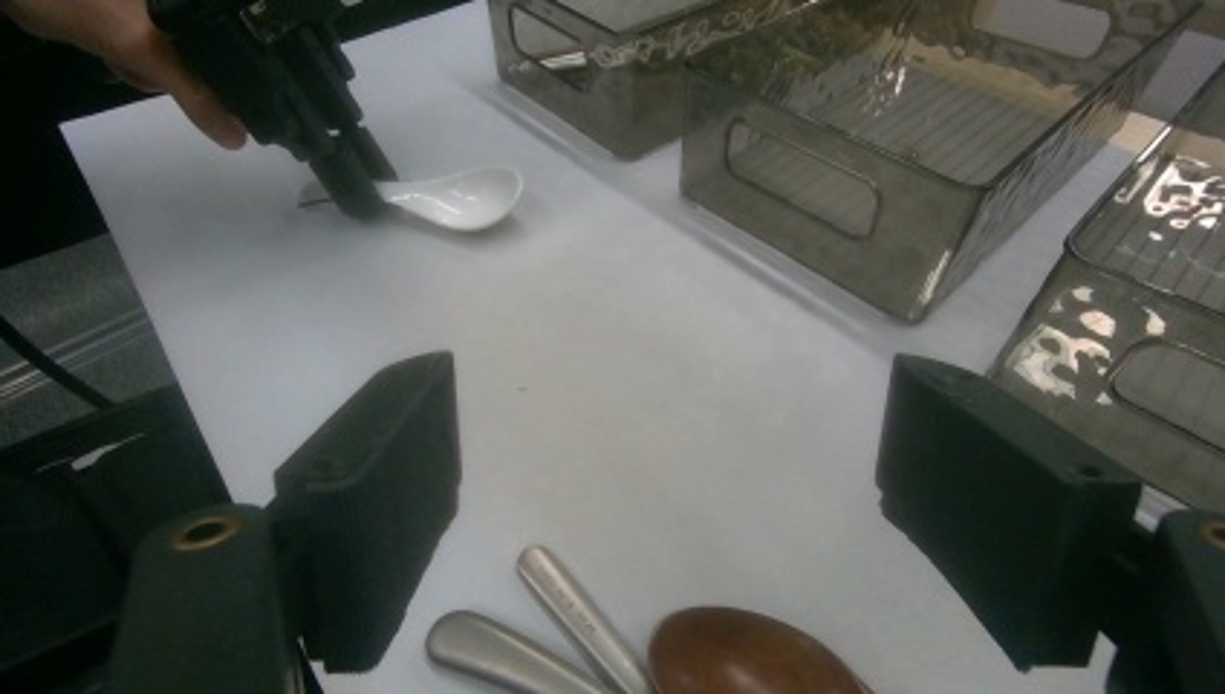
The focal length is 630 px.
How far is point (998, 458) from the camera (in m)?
0.074
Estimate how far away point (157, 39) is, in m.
0.268
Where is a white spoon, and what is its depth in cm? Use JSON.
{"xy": [460, 200], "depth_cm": 34.9}
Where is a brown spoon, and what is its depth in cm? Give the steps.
Position in the image: (726, 652)
Edge pixels: (651, 650), (827, 650)
Apparent size = 827 - 651 = 176 px
Physical size ≈ 5.3 cm
Distance from the camera = focal length × physical size / apparent size = 630 × 5.3 / 176 = 19.0 cm
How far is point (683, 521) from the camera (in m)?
0.233
